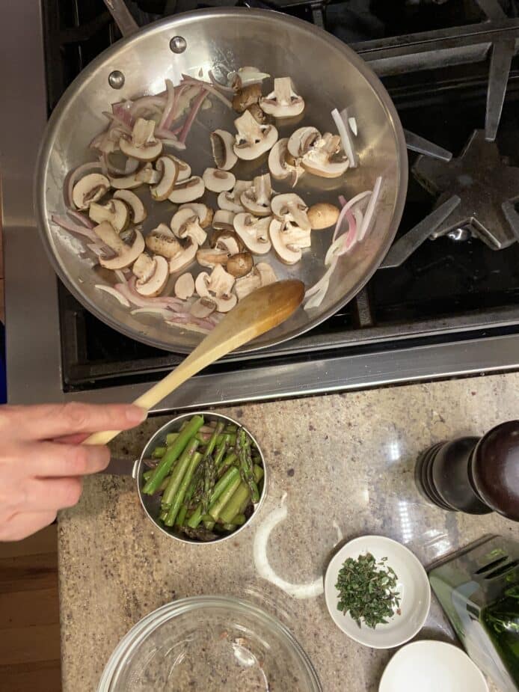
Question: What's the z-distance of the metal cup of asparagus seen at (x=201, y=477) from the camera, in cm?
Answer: 62.1 cm

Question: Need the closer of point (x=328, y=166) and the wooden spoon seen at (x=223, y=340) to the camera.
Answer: the wooden spoon seen at (x=223, y=340)

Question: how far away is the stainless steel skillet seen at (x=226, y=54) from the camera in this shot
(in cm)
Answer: 70.6 cm

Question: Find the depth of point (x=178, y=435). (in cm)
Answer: 62.6 cm

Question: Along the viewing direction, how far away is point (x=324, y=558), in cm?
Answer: 62.8 cm

